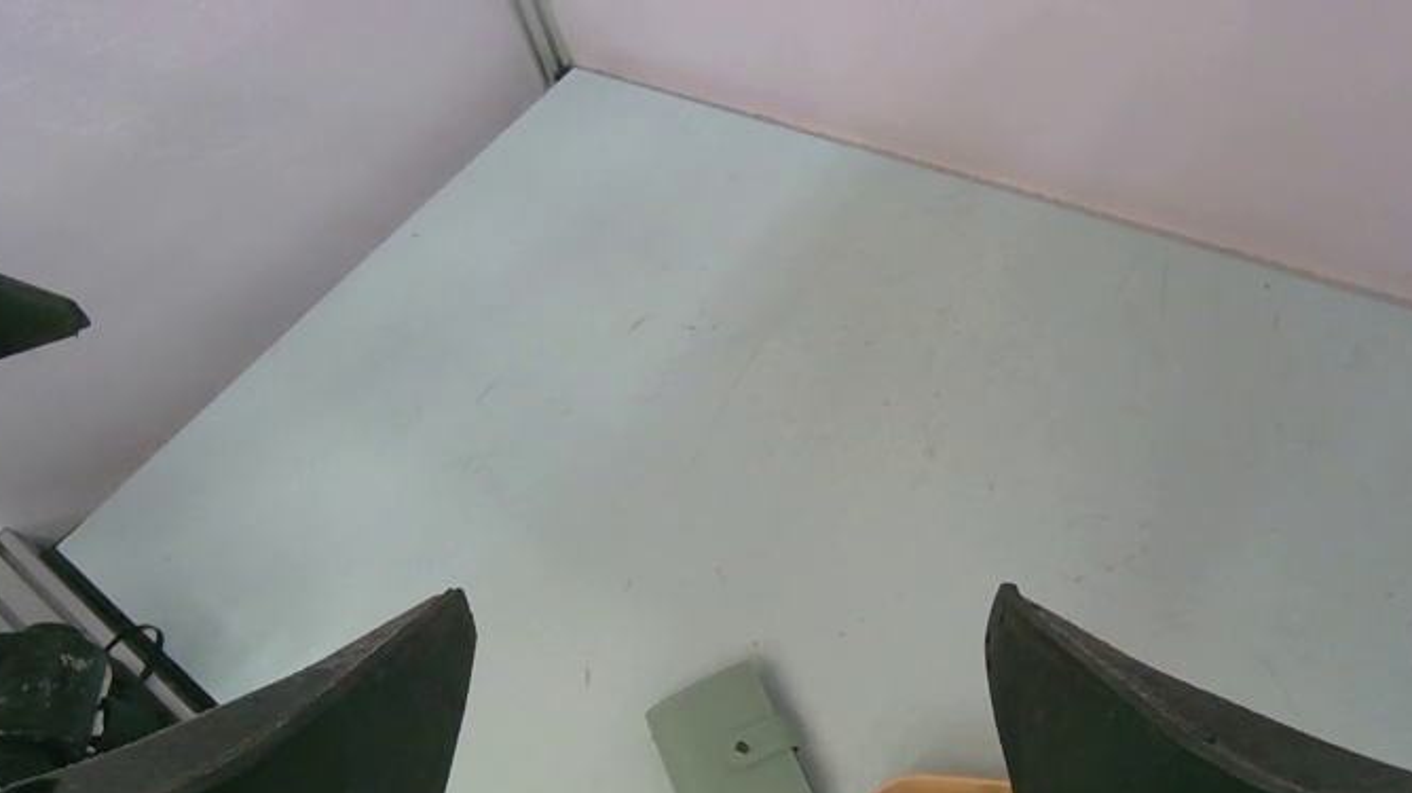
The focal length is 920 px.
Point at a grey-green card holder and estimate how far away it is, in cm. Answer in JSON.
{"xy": [726, 739], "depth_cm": 54.9}
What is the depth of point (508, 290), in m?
0.835
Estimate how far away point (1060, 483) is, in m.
0.620
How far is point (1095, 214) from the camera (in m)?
0.743
